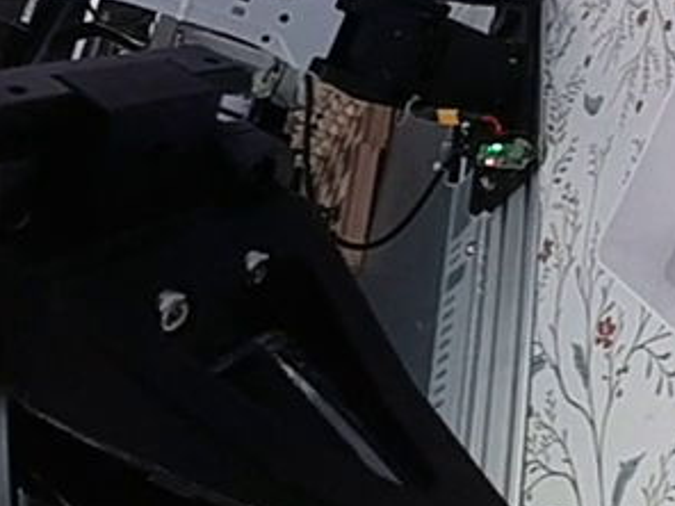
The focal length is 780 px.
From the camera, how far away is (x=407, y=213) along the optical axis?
28.05 inches

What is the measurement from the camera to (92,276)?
0.119m

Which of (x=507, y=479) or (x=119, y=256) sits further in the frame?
(x=507, y=479)

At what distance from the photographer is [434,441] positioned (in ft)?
0.415

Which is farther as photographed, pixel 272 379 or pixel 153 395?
pixel 272 379

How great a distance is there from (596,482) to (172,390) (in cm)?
26.4

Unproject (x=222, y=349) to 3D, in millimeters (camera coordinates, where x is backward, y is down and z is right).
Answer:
(-134, 17, -20)

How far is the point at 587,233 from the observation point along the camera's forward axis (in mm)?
396

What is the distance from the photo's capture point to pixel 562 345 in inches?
15.18

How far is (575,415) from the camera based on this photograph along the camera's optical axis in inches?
13.90

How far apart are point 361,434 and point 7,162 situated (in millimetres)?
74

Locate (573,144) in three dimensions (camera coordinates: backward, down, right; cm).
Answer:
(-44.0, -6.3, 13.8)

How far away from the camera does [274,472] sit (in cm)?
11.0

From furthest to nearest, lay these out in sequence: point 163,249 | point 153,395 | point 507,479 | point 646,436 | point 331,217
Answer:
1. point 331,217
2. point 507,479
3. point 646,436
4. point 163,249
5. point 153,395

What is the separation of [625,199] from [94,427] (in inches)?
9.97

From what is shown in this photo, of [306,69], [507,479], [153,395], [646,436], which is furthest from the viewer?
[306,69]

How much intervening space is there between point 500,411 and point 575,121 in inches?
7.01

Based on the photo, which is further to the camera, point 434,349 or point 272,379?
point 434,349

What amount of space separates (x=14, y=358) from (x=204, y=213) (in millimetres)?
44

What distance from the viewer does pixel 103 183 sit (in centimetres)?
12.4

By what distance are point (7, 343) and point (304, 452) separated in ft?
0.162

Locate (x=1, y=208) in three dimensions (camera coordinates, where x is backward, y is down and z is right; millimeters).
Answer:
(-116, -6, -53)

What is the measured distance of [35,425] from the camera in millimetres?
124
